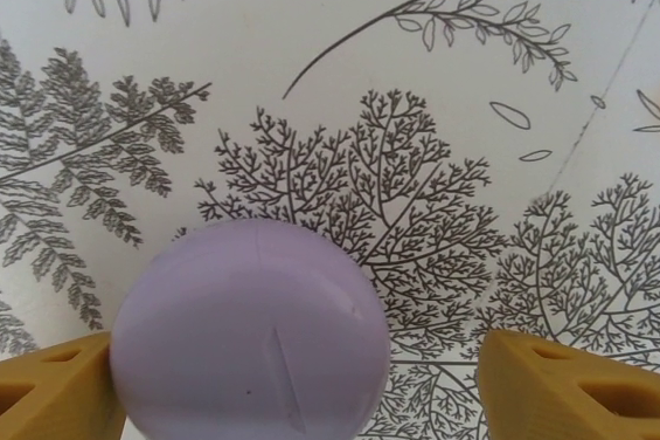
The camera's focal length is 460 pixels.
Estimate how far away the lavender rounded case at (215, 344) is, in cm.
8.1
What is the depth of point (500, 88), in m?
0.083
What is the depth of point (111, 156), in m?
0.084
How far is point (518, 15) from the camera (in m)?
0.079
